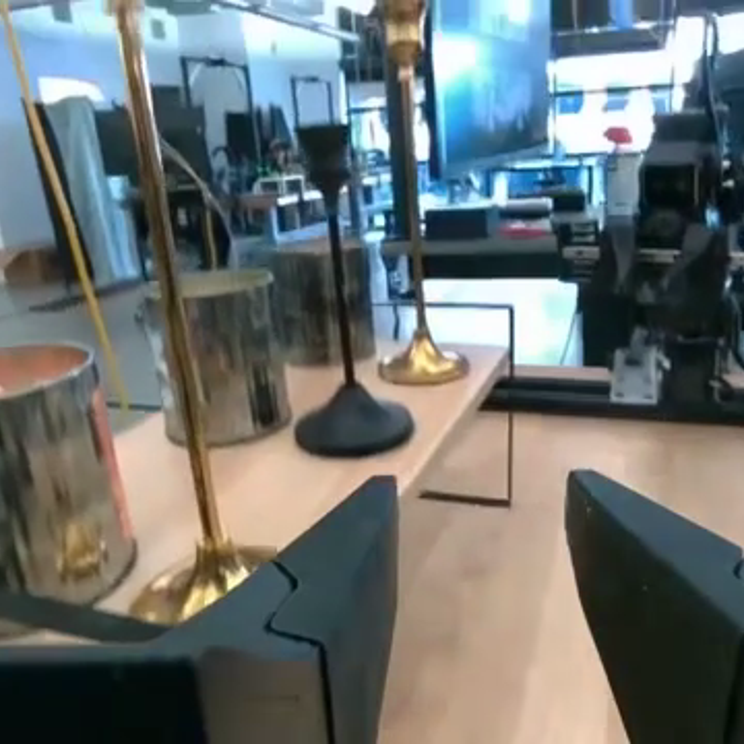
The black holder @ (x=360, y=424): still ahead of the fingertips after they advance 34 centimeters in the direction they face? no
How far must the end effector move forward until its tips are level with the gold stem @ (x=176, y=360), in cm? around 10.1 centimeters
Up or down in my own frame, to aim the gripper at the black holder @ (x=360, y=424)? down
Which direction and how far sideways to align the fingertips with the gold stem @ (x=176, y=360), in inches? 3.3 inches to the left
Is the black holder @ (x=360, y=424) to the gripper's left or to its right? left
